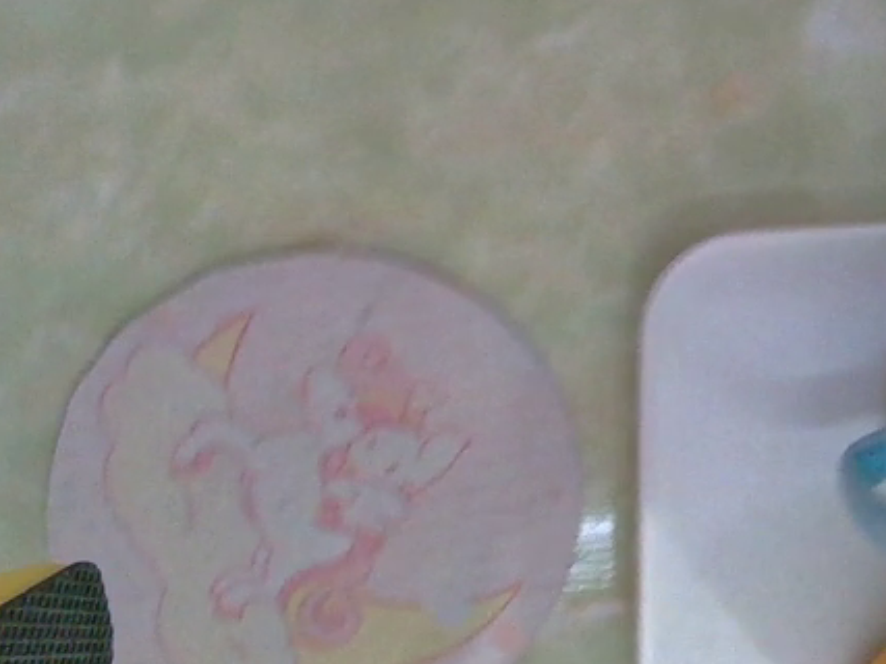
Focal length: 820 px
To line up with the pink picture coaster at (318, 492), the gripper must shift left.
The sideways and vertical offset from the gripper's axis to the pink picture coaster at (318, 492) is 61 mm left and 119 mm down.
